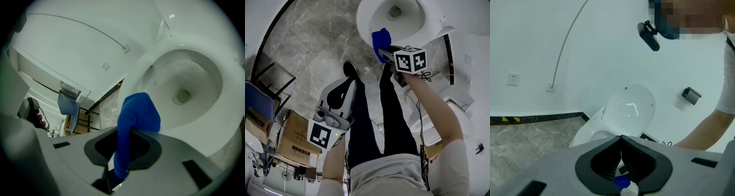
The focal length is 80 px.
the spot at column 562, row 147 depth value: 0.61 metres
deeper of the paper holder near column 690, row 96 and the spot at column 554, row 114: the spot at column 554, row 114
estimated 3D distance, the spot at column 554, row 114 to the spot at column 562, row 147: 0.38 metres
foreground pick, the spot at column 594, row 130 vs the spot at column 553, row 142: the spot at column 594, row 130
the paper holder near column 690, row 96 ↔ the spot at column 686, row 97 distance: 0.05 metres
